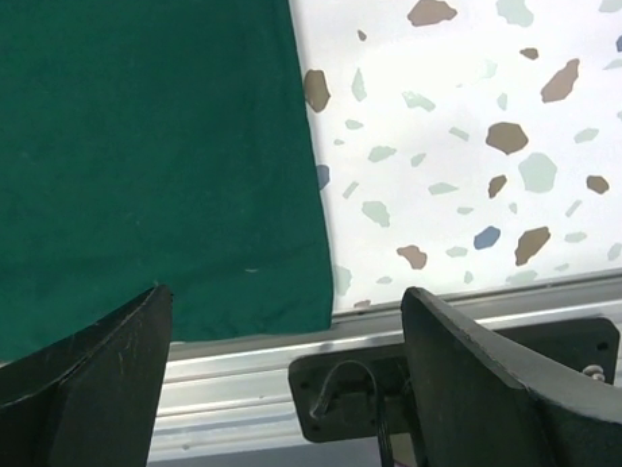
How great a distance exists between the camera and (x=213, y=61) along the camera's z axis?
0.244 metres

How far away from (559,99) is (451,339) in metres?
0.199

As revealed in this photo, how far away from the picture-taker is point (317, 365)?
1.091 ft

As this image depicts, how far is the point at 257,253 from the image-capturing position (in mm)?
295

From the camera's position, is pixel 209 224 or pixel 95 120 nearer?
pixel 95 120

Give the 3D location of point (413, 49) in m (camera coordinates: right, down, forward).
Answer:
(0.047, -0.085, 0.247)

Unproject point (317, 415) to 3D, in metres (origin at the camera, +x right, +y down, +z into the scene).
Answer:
(0.004, 0.119, 0.346)

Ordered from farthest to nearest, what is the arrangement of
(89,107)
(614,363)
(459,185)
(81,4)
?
(614,363), (459,185), (89,107), (81,4)

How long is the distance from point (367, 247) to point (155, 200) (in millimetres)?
118

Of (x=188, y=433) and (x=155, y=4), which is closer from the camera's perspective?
(x=155, y=4)

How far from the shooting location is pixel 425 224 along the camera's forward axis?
0.292 metres

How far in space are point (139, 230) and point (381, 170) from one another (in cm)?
13.3

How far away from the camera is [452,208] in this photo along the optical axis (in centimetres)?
28.8

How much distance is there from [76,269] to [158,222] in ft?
0.190

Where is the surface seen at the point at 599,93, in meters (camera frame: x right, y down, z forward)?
(0.139, -0.067, 0.258)

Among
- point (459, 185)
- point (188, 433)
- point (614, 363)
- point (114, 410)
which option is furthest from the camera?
point (188, 433)

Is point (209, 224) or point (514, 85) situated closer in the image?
point (514, 85)

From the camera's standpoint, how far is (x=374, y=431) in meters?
0.355

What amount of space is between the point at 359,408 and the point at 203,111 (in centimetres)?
21.2

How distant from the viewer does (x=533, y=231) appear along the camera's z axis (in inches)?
11.61

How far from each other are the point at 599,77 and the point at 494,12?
0.203 ft

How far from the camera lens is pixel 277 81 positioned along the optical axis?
0.819ft

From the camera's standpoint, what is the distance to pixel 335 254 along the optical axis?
0.987 feet
